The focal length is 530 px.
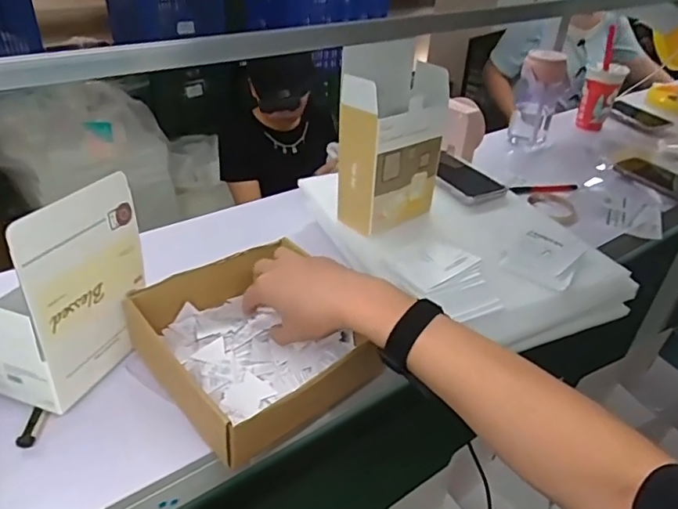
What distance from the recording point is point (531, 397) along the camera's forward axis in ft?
1.30

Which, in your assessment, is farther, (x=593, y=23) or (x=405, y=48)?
(x=593, y=23)

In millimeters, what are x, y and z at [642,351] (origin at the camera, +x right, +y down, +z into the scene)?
(635, 204, 1118)

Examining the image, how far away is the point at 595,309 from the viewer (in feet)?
2.18

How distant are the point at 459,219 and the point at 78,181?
6.280ft

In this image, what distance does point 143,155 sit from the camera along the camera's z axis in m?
2.39

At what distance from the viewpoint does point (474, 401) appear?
42.4cm

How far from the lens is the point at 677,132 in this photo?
49.87 inches

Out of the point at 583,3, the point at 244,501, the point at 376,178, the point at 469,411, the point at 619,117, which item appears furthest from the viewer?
the point at 619,117

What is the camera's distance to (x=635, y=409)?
1.02 meters

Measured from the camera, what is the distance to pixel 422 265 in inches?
24.43

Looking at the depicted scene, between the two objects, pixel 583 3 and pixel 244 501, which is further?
pixel 583 3

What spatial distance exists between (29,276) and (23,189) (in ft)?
7.04

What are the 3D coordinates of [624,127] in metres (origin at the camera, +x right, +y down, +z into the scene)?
(0.718, -0.320, 1.343)

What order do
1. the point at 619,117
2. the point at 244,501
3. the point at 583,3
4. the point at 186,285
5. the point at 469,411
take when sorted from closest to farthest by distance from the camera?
the point at 469,411, the point at 186,285, the point at 244,501, the point at 583,3, the point at 619,117

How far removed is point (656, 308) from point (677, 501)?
2.999 feet

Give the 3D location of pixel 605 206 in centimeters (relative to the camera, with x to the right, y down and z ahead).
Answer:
(47.6, -8.6, 95.3)

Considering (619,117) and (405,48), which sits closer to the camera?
(405,48)

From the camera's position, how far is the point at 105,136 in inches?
92.31

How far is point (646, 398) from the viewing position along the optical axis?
1098 mm

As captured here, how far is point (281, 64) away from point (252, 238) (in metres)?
0.73

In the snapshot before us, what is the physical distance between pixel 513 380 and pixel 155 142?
2.32 metres

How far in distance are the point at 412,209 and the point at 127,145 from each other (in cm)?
216.7
